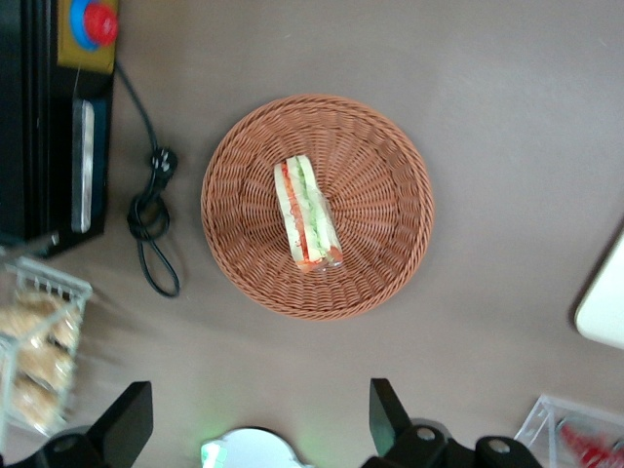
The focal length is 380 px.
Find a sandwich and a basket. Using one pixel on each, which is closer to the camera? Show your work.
Sandwich: at (307, 214), depth ≈ 43.6 cm
Basket: at (380, 156), depth ≈ 49.0 cm
Comparison: 43.6 < 49.0
Closer to the camera: sandwich
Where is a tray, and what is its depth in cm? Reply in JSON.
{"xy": [604, 302], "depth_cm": 52.8}
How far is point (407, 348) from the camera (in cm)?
58.4
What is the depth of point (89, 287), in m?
0.603
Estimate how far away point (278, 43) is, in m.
0.470
